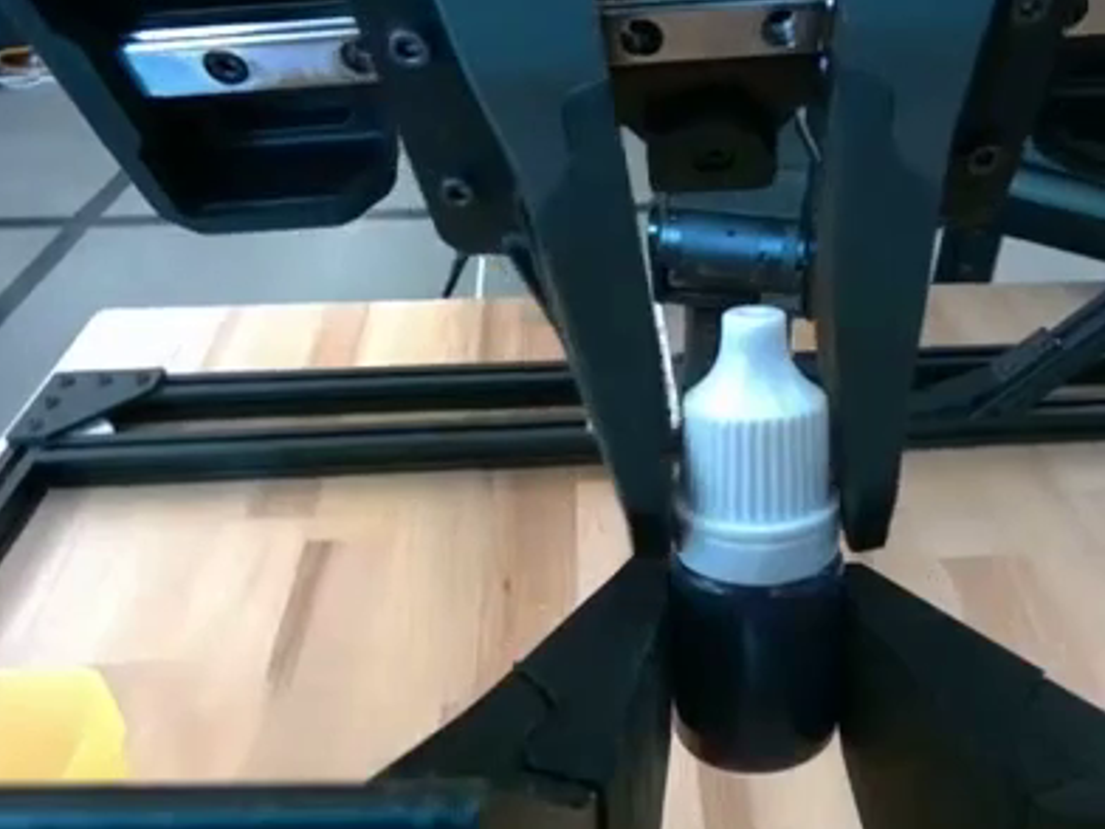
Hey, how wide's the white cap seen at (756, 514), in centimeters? About 1.3 centimeters.
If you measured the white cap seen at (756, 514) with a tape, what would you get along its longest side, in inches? I'd say 1.1 inches.
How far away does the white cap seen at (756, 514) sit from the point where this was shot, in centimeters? I'd say 8.5 centimeters.
